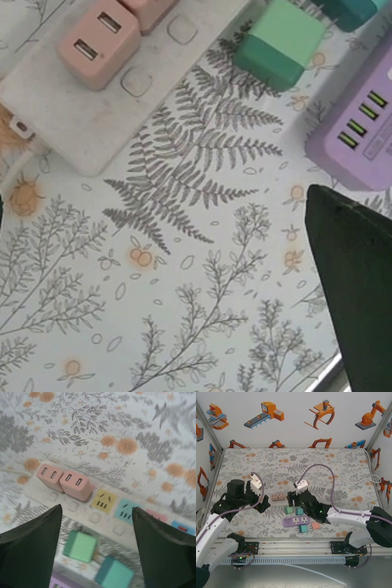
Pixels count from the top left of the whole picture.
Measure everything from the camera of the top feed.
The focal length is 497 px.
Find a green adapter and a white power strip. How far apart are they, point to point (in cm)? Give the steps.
Green adapter: pixel (278, 42), depth ≈ 30.0 cm
White power strip: pixel (128, 97), depth ≈ 28.9 cm
Offset across the image ≈ 9.7 cm
Depth offset = 30.0 - 28.9 = 1.1 cm
Distance = √(offset across the image² + depth offset²) = √(9.7² + 1.1²) = 9.8 cm
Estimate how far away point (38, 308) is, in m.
0.31
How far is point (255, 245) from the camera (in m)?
0.32
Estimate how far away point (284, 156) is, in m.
0.32
